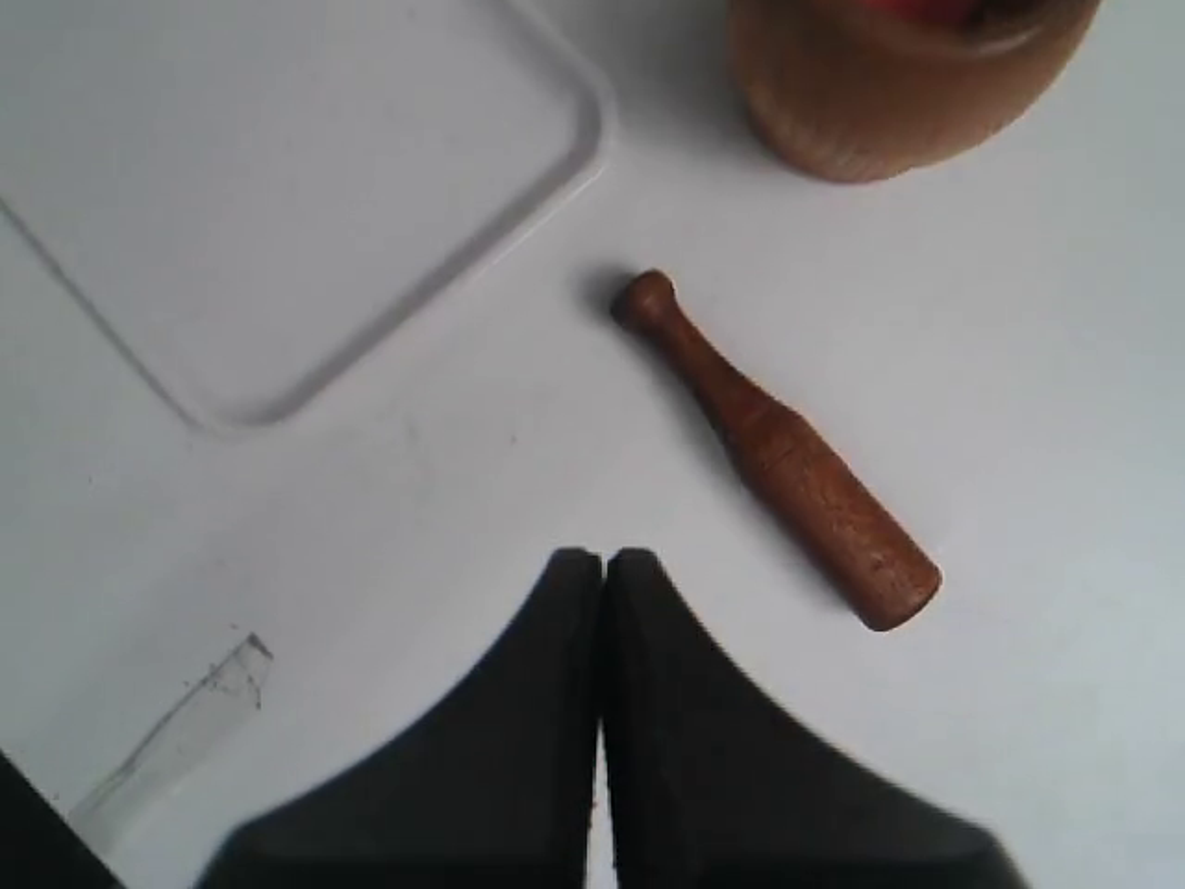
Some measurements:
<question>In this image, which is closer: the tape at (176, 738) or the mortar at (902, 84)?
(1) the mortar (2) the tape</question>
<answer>1</answer>
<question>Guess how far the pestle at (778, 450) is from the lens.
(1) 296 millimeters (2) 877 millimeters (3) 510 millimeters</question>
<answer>1</answer>
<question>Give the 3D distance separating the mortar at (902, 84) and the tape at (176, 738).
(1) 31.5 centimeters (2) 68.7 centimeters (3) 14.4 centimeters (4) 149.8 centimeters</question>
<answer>1</answer>
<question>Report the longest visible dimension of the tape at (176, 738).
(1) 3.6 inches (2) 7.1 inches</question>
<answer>1</answer>
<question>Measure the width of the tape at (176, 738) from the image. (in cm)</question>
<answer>2.0 centimeters</answer>
